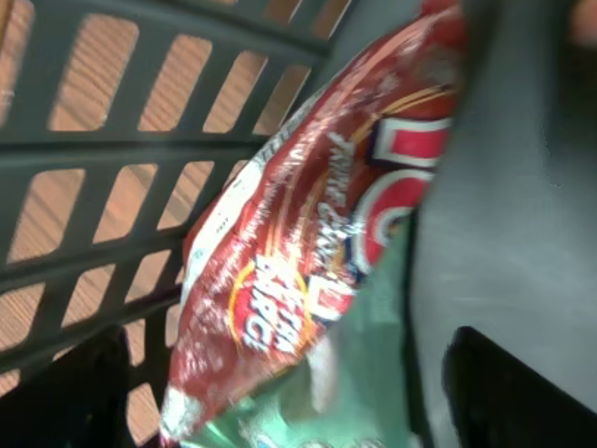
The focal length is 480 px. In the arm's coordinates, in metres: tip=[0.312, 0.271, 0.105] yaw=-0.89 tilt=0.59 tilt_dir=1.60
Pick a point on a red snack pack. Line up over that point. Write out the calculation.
Red snack pack: pixel (288, 237)
Going straight down, the gripper lands at: (349, 294)
Gap right in the picture: about -0.017 m
Gap up in the picture: about 0.014 m
Picture right, in the arm's axes = (cos(yaw), sin(yaw)) = (cos(-0.89), sin(-0.89)) = (0.629, -0.777)
Picture up, in the arm's axes = (-sin(yaw), cos(yaw)) = (0.777, 0.629)
Move = gap right * picture right + gap up * picture up = -0.017 * (0.629, -0.777) + 0.014 * (0.777, 0.629) = (0.000, 0.022) m
New position = tip + move = (0.312, 0.271) + (0.000, 0.022) = (0.312, 0.293) m
Length of the move = sqrt(0.000^2 + 0.022^2) = 0.022 m
Already lined up (within 0.02 m)? 0.022 >= 0.02, so no
